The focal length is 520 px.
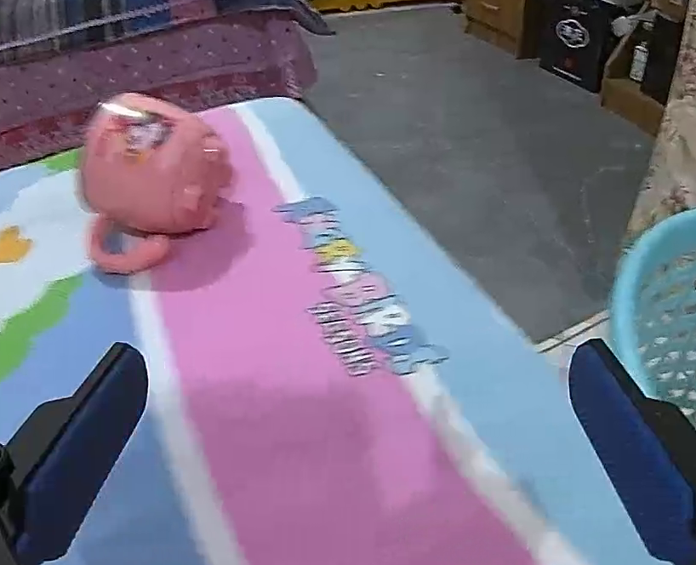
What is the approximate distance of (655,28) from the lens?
1250 mm

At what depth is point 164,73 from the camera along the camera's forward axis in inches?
36.05

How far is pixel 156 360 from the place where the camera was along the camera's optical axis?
0.24 metres

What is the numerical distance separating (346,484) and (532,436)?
0.08 metres

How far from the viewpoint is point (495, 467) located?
0.20 metres

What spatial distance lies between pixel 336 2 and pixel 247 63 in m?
1.62

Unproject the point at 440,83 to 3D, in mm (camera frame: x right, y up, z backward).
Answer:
(312, 660, -1657)

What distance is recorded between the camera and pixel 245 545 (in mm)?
177

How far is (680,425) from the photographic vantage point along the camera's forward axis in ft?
0.25

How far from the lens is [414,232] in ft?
1.01

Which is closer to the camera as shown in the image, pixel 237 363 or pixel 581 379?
pixel 581 379

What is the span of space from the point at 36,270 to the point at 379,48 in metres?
1.90

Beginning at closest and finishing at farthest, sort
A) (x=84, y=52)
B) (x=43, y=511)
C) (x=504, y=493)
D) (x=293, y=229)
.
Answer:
1. (x=43, y=511)
2. (x=504, y=493)
3. (x=293, y=229)
4. (x=84, y=52)

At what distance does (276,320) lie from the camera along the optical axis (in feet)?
0.83

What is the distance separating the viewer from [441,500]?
0.19 m

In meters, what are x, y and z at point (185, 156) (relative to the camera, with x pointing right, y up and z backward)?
(-0.087, 0.066, -0.267)

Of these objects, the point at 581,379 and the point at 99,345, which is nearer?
the point at 581,379

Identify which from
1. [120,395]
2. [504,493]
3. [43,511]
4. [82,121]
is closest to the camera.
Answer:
[43,511]

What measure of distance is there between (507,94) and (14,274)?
5.329ft

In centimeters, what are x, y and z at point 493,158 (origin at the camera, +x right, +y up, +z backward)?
(37.9, 31.4, -129.9)

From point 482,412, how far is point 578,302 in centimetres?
81.4

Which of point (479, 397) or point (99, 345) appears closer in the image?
point (479, 397)

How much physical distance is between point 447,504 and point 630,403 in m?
0.12
